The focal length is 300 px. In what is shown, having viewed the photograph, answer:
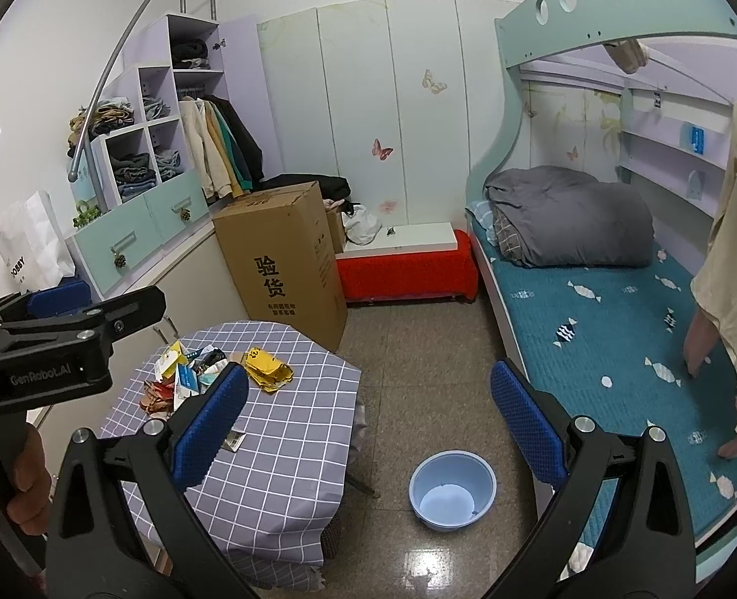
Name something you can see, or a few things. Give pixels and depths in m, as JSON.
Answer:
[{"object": "table", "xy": [290, 465], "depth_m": 0.399}, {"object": "bucket", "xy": [451, 487], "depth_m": 0.893}, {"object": "yellow wrapper", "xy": [268, 368], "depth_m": 0.515}]

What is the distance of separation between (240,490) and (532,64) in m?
2.095

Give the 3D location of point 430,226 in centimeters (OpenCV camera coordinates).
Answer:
(38.3, -44.8, 179.5)

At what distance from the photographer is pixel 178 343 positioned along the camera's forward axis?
56.2 centimetres

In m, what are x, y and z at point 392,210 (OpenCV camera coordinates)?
(0.153, -0.555, 1.823)

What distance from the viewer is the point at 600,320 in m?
0.863

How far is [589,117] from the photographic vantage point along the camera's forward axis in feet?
4.020

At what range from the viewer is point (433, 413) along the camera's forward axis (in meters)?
1.199

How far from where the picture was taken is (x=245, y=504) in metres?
0.343

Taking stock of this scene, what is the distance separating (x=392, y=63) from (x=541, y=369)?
5.401ft

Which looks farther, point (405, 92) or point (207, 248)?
point (405, 92)

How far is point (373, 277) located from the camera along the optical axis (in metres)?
1.692

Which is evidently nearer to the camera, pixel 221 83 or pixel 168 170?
pixel 168 170

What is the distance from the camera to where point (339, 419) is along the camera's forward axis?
0.462 m

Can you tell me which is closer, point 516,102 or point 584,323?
point 584,323

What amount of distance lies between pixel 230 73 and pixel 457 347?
6.734 ft

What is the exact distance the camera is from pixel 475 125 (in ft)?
4.727

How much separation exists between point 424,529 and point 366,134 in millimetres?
1918
